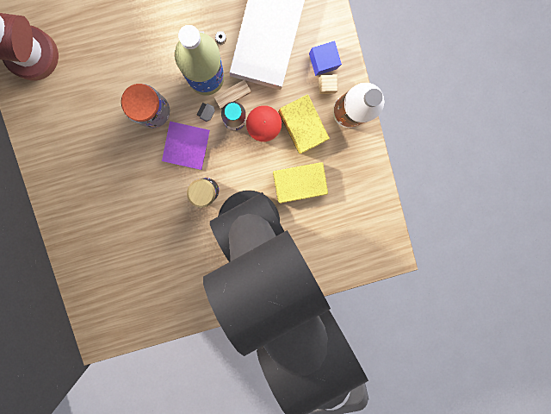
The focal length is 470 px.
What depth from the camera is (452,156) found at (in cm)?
192.8

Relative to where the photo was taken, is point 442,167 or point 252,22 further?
point 442,167

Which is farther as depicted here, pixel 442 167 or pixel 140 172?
pixel 442 167

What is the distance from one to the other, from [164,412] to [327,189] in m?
1.434

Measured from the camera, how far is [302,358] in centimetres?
53.6

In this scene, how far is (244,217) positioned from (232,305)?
0.298m

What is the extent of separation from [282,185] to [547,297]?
1595mm

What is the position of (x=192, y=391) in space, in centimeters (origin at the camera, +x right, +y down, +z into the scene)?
(-34.7, 76.7, 193.4)

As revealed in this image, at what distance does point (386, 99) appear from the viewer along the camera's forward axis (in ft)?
6.206

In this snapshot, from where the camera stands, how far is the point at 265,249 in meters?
0.500

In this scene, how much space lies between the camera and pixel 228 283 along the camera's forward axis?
485 mm

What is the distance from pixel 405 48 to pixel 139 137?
1.307 metres

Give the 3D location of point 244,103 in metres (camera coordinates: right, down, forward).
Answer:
(-0.064, -0.218, 0.977)

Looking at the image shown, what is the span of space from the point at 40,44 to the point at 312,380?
2.669ft

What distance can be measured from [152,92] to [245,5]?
0.289 meters

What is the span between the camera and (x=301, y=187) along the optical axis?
3.157 ft

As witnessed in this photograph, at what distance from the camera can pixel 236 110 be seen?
0.840m

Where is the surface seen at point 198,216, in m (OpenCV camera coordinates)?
(-0.165, 0.021, 0.990)

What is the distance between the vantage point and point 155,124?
917 millimetres

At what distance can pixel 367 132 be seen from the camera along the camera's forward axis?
999 millimetres
